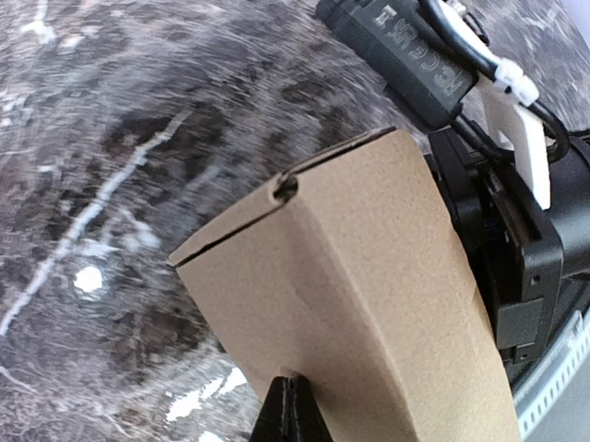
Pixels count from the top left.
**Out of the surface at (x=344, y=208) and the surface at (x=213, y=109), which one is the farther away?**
It's the surface at (x=213, y=109).

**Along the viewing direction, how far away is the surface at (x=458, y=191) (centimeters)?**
Maybe 9.8 cm.

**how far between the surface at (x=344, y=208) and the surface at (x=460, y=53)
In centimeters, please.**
About 5.3 cm, straight-line.

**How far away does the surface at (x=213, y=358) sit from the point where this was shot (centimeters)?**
I'd say 15.0 cm.

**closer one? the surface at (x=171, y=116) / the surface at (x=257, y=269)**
The surface at (x=257, y=269) sits closer.

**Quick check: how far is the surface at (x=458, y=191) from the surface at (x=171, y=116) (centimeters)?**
Just about 14.0 cm.

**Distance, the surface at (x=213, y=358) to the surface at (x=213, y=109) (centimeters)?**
Somewhere around 13.1 cm.

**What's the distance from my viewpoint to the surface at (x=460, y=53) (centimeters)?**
The depth is 6.7 cm.

